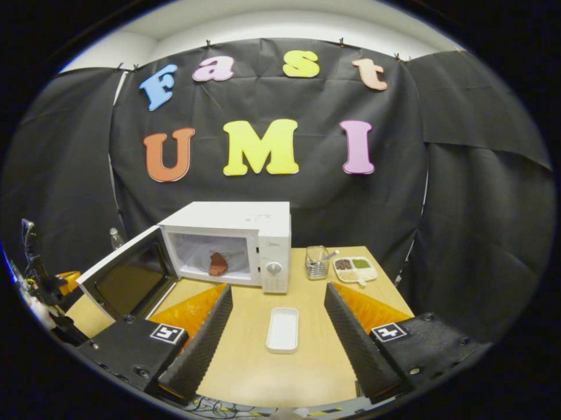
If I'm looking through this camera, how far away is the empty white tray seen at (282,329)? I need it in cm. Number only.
38.2

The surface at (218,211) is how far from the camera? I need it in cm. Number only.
63.7

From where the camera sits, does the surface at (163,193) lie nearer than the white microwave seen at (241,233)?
no

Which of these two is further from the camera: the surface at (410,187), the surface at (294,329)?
surface at (410,187)

